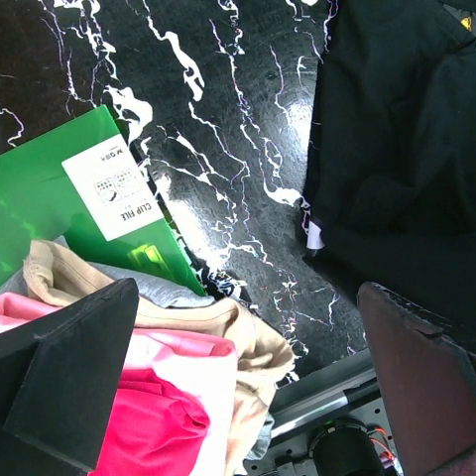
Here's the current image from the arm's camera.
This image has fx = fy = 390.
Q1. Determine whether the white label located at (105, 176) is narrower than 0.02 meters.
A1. Nope

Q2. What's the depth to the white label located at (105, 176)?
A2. Approx. 0.298 meters

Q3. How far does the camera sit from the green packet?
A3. Approx. 0.301 meters

